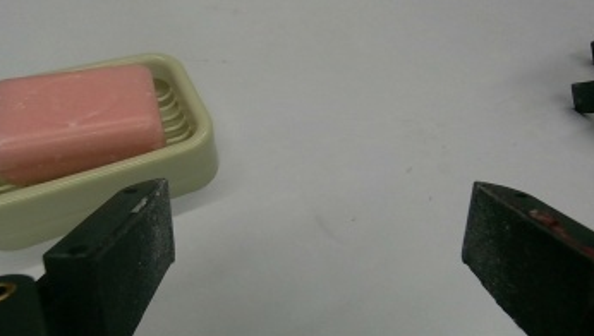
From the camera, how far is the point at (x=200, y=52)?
The camera is 11.0 in from the point at (x=200, y=52).
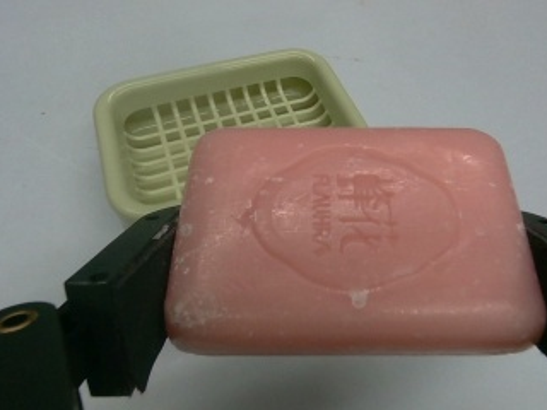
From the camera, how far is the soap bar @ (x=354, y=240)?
The camera is 2.9 in from the soap bar @ (x=354, y=240).
